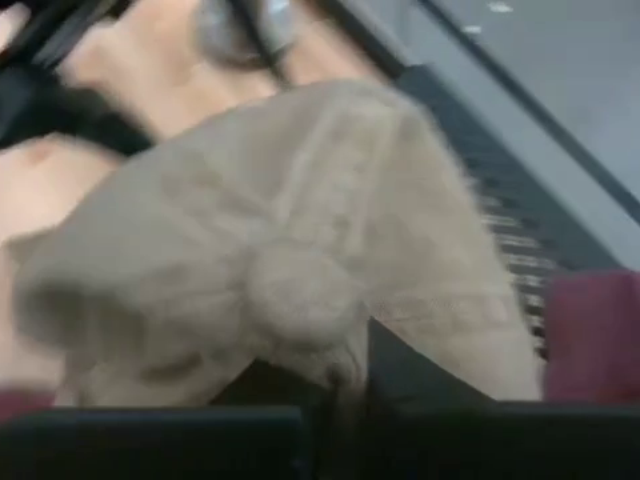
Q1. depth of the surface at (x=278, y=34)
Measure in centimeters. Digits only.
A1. 42.2

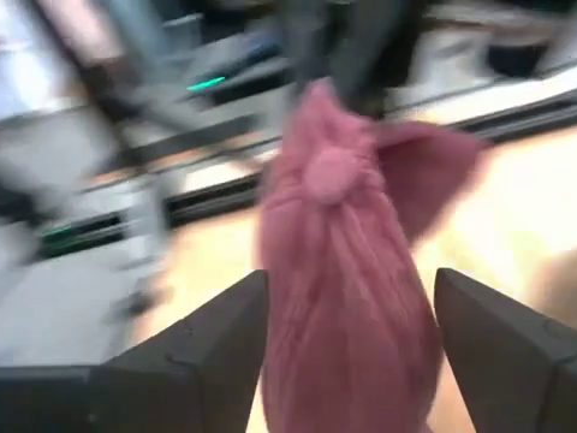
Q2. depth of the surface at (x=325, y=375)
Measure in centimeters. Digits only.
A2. 10.8

